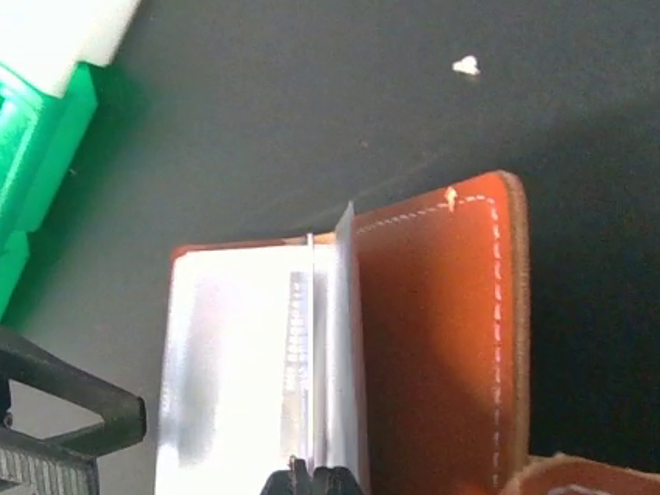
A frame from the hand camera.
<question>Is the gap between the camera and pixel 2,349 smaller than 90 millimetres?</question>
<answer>Nope.</answer>
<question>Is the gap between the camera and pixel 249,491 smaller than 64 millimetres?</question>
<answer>Nope.</answer>
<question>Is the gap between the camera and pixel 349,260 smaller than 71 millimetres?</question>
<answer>Nope.</answer>
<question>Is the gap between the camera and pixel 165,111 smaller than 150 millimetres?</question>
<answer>Nope.</answer>
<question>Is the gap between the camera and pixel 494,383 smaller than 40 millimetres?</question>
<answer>Nope.</answer>
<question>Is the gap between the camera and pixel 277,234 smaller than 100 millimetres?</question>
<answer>Nope.</answer>
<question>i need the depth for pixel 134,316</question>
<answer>251 millimetres.</answer>
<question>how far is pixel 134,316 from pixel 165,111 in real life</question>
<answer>88 millimetres.</answer>
